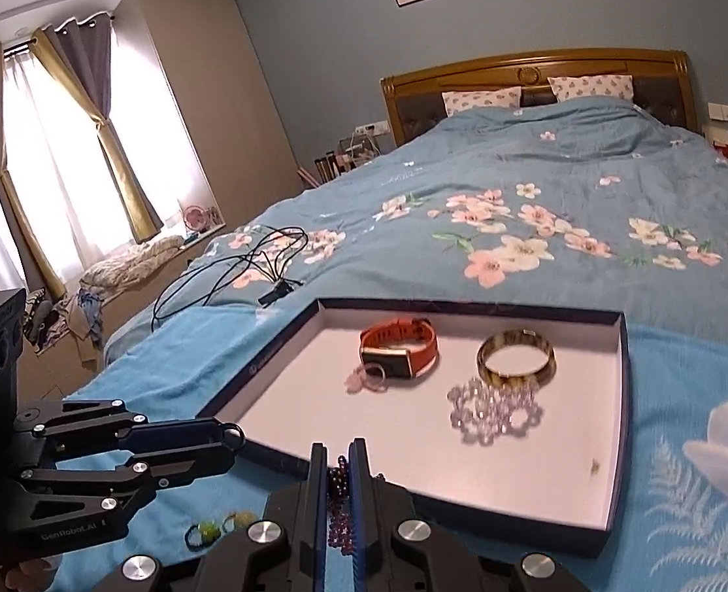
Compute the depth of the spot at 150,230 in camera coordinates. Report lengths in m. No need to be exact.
2.38 m
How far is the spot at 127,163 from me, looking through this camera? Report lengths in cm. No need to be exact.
220 cm
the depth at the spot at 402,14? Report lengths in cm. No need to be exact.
199 cm
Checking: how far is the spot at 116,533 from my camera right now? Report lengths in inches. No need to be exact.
5 in
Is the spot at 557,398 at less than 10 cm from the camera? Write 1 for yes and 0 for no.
0
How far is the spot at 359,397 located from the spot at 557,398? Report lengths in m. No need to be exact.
0.15 m
